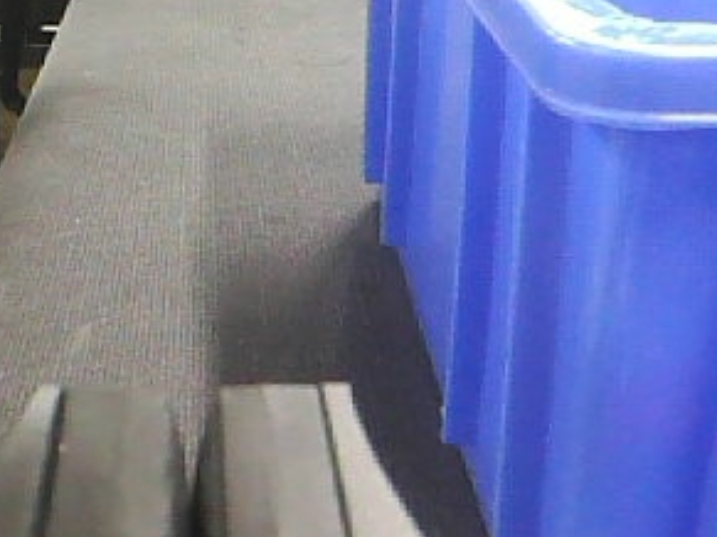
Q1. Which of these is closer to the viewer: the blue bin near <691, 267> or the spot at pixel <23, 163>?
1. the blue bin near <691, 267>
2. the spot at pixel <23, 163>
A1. 1.

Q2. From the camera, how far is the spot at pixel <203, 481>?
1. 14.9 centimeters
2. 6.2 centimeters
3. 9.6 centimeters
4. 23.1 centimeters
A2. 3.

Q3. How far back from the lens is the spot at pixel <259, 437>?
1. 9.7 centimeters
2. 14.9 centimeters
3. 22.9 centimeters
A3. 1.

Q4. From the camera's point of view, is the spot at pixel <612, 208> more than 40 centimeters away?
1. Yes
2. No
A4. 2.

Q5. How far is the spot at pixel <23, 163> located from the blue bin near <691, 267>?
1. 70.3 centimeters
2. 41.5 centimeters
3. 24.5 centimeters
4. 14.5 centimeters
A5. 2.

